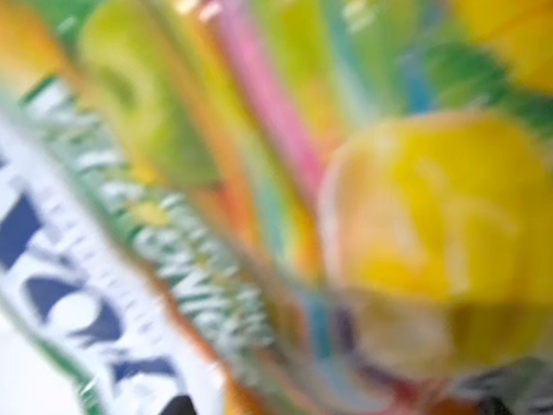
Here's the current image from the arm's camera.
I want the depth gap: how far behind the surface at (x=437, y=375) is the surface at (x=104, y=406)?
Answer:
That's about 4.9 centimetres.
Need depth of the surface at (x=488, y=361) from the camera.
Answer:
The surface at (x=488, y=361) sits about 8.7 centimetres away.
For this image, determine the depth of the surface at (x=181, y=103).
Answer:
Approximately 8.1 centimetres.
